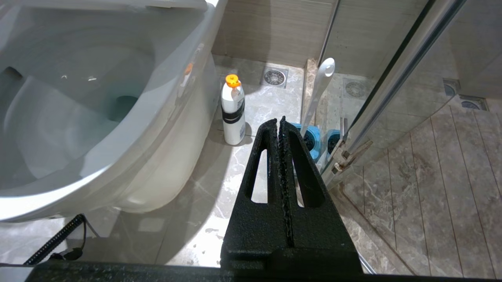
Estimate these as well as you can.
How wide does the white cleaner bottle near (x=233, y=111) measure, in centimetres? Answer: 5.9 cm
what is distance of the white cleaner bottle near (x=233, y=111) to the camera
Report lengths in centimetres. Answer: 63.5 cm
